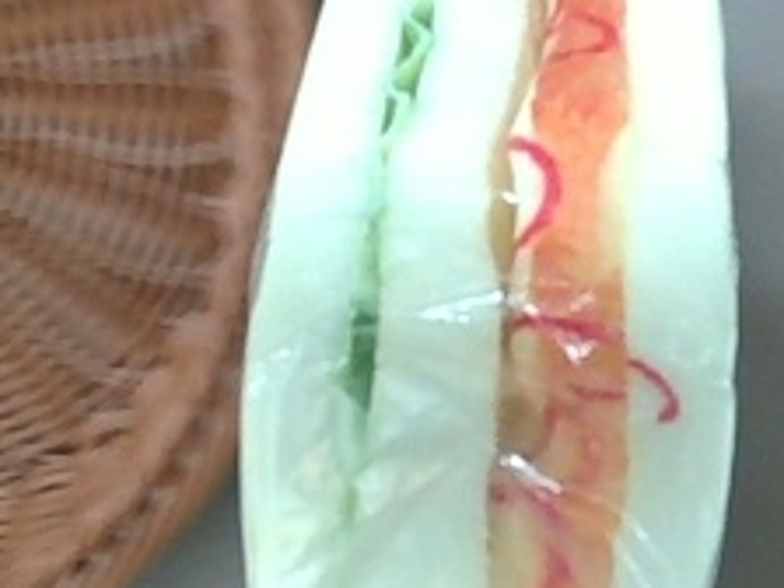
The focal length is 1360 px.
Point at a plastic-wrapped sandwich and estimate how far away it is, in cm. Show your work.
Location: (488, 365)
Edges: (246, 390), (729, 390)
Apparent span = 729 - 246 = 483 px
True span ≈ 4.3 cm
Depth = focal length * true span / apparent span = 1360 * 4.3 / 483 = 12.1 cm
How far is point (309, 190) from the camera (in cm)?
12.9
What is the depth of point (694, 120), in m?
0.13
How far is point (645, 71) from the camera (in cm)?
13.5
